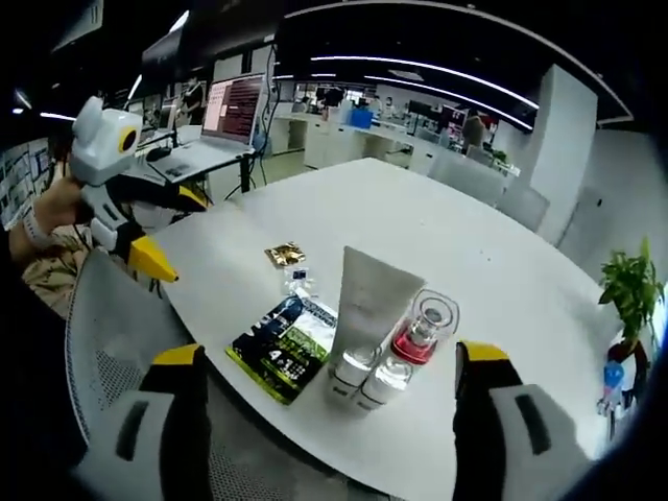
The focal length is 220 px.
* **pixel <474, 262> distance from lens:** 479 mm
* **est. distance pixel <252, 259> to pixel <198, 144>:** 567 mm
* **pixel <198, 144> z-depth:** 625 mm
* **dist pixel <514, 260> to pixel <309, 319>:** 644 mm
